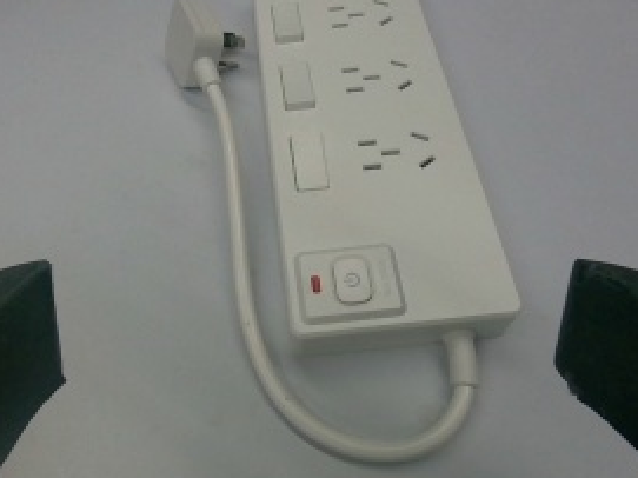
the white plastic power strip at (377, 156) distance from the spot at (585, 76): 13 centimeters
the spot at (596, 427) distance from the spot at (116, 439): 18 centimeters
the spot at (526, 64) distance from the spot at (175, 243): 21 centimeters
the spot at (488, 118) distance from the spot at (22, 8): 29 centimeters
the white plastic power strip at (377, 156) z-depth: 22 centimeters
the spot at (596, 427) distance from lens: 20 centimeters
